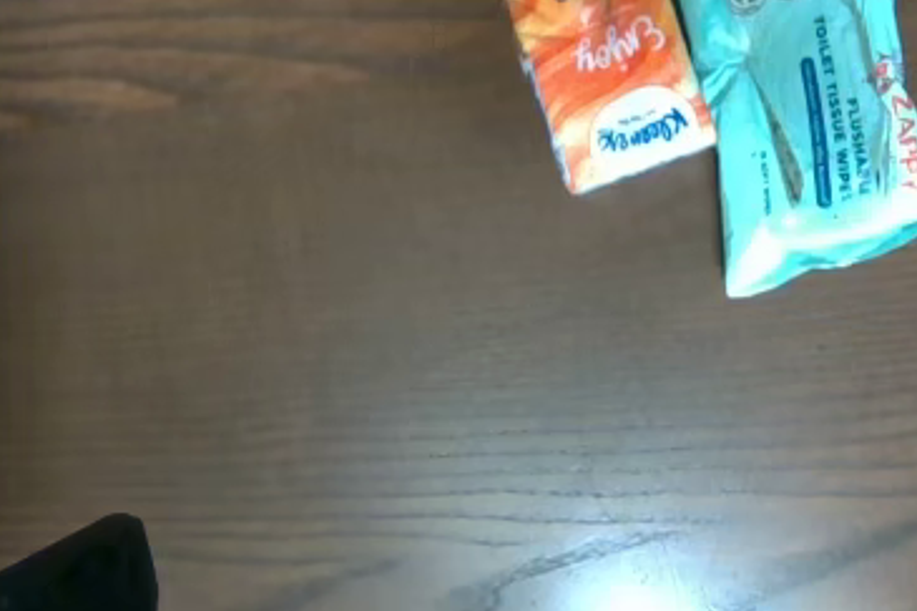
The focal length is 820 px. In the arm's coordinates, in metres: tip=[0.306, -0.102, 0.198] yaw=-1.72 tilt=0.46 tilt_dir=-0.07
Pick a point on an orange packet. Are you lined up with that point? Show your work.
Orange packet: pixel (611, 74)
Where the gripper would land: (555, 369)
Offset right in the image ~ 0.018 m
Offset up in the image ~ 0.102 m
Image right, in the arm's axes = (cos(yaw), sin(yaw)) = (cos(-1.72), sin(-1.72)) = (-0.149, -0.989)
Image up, in the arm's axes = (-sin(yaw), cos(yaw)) = (0.989, -0.149)
Move = offset right * image right + offset up * image up = 0.018 * (-0.149, -0.989) + 0.102 * (0.989, -0.149) = (0.098, -0.033) m
Target = tip + move = (0.306, -0.102) + (0.098, -0.033) = (0.404, -0.135) m
Length of the move = sqrt(0.098**2 + (-0.033)**2) = 0.103 m
Lined up (within 0.02 m)? 0.103 >= 0.02, so no
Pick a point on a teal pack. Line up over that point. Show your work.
Teal pack: pixel (835, 184)
Where the gripper would land: (555, 369)
Offset right in the image ~ 0.088 m
Offset up in the image ~ 0.065 m
Image right, in the arm's axes = (cos(yaw), sin(yaw)) = (cos(-1.72), sin(-1.72)) = (-0.149, -0.989)
Image up, in the arm's axes = (-sin(yaw), cos(yaw)) = (0.989, -0.149)
Move = offset right * image right + offset up * image up = 0.088 * (-0.149, -0.989) + 0.065 * (0.989, -0.149) = (0.051, -0.097) m
Target = tip + move = (0.306, -0.102) + (0.051, -0.097) = (0.357, -0.199) m
Length of the move = sqrt(0.051**2 + (-0.097)**2) = 0.110 m
Lined up before moving (within 0.02 m)? 0.110 >= 0.02, so no
